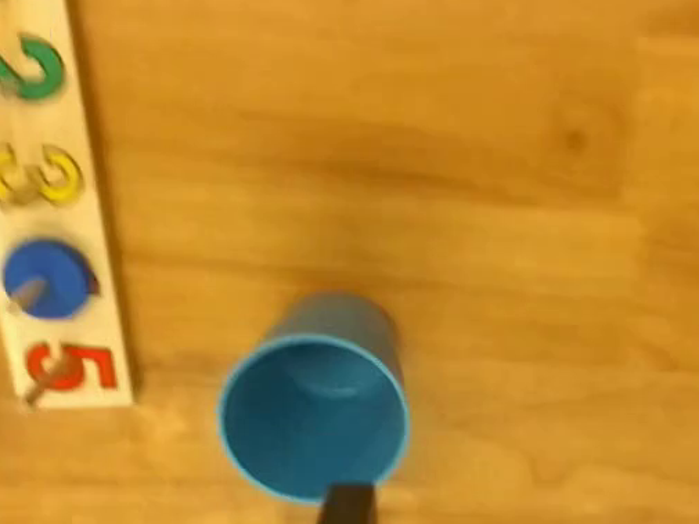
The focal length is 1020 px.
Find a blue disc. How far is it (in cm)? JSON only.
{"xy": [47, 277], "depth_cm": 44.4}
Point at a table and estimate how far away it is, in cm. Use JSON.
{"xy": [692, 347], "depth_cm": 48.0}
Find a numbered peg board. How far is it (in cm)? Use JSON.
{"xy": [21, 126], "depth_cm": 42.5}
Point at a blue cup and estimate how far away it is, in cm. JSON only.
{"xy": [312, 416], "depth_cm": 46.1}
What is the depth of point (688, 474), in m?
0.51
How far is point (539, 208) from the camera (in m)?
0.45
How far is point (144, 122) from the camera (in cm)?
43.3
